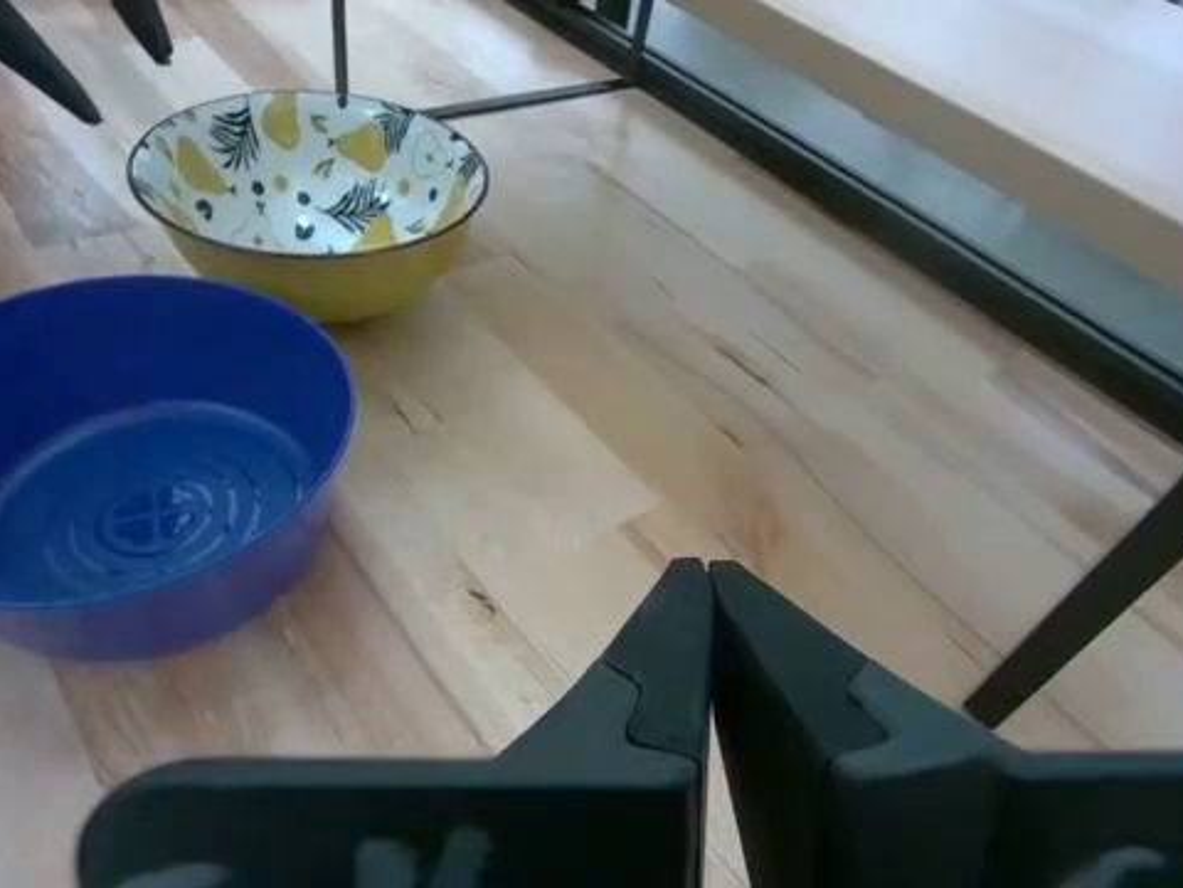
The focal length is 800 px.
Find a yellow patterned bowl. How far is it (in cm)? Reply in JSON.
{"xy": [311, 188], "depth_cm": 33.3}
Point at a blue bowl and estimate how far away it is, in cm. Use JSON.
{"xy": [92, 442], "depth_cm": 24.9}
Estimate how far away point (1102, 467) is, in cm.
32.8
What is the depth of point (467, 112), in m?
0.46
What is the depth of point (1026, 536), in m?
0.29
